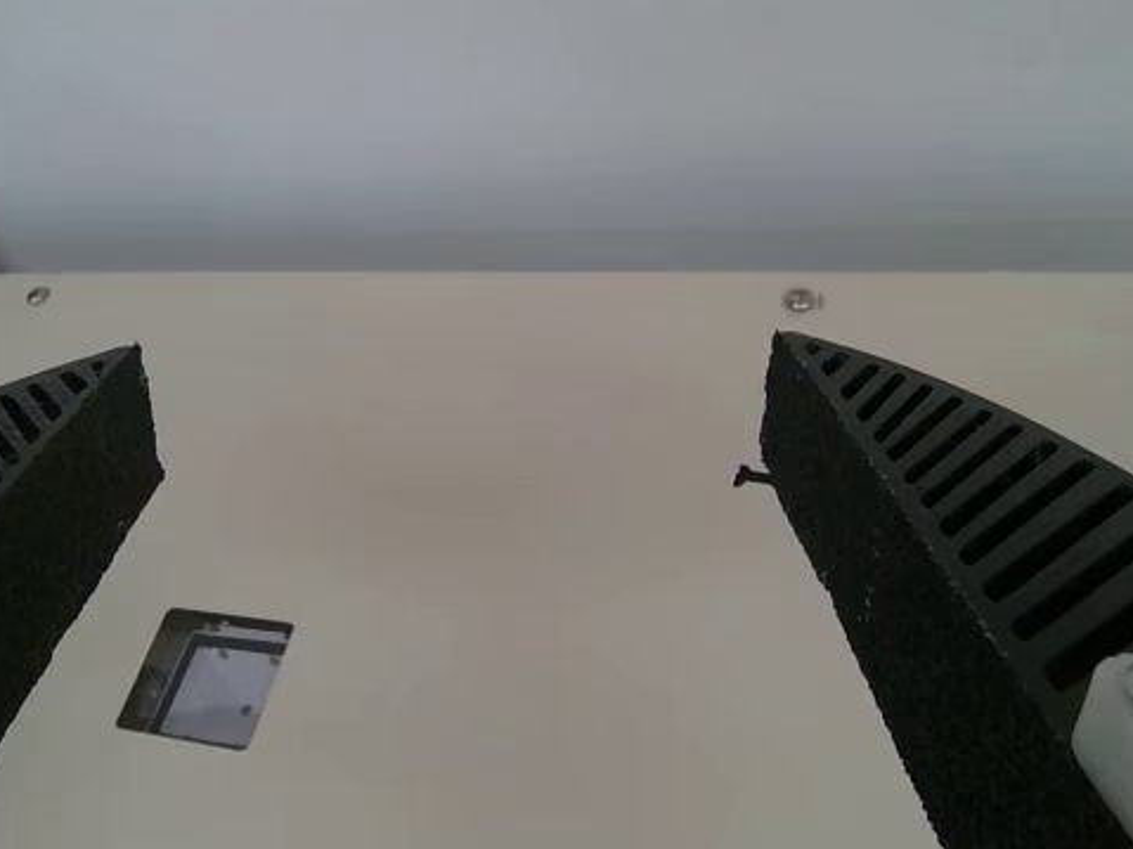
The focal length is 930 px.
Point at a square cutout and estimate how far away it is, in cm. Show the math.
Pixel: (209, 672)
Edges: (193, 742), (217, 614)
Size in the image = sqrt((217 - 193)^2 + (742 - 614)^2) = 130 px
True size: about 5.2 cm
Depth = focal length * true size / size in the image = 930 * 5.2 / 130 = 37.2 cm
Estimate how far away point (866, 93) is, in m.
0.411
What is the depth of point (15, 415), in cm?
10.0
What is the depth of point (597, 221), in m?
0.500
